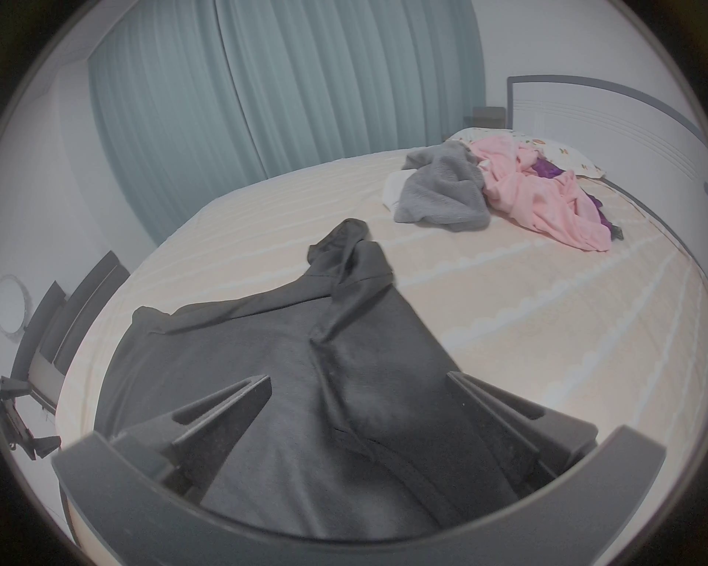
(1) distance from camera to the point at column 308, row 163 in inches?
Solution: Approximately 47.8 inches.
(2) I'm trying to figure out if the point at column 520, row 245 or the point at column 367, row 415 is closer to the camera. Which?
Solution: The point at column 367, row 415.
(3) How far does the camera sit from the point at column 371, row 272 in inches?
Solution: Approximately 7.1 inches.
